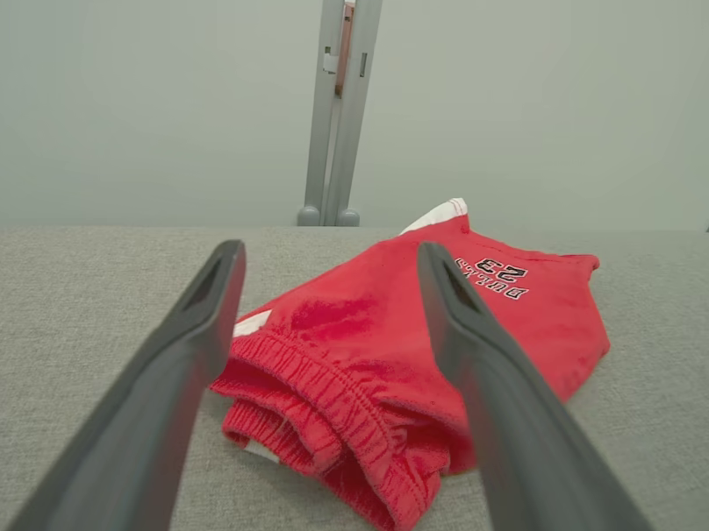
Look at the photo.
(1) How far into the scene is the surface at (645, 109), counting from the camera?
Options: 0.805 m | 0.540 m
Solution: 0.805 m
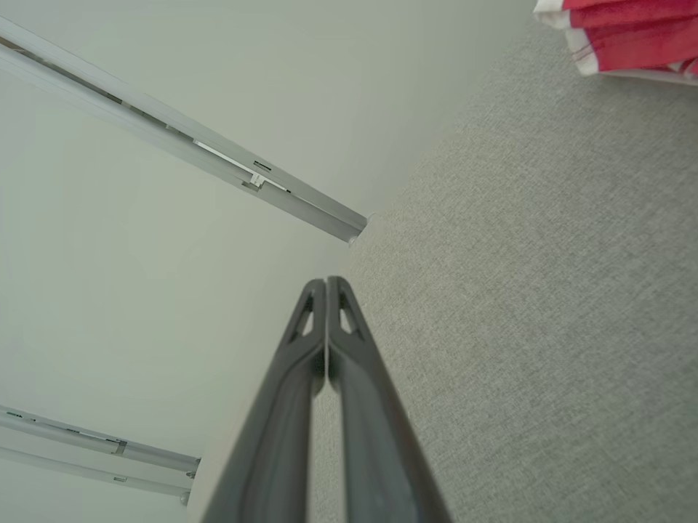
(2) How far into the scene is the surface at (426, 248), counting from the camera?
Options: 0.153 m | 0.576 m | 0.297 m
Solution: 0.297 m
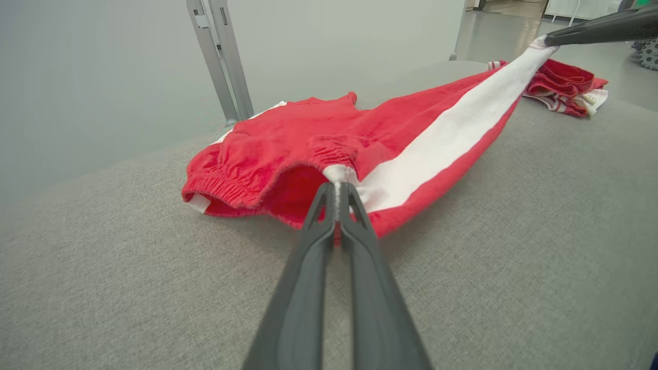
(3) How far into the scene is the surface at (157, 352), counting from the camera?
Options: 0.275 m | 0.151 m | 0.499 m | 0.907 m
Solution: 0.151 m
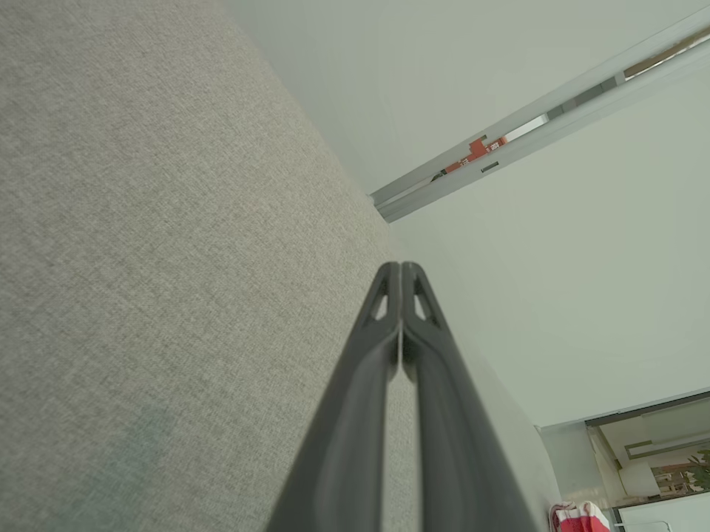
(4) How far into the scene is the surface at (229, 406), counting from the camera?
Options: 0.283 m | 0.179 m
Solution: 0.179 m
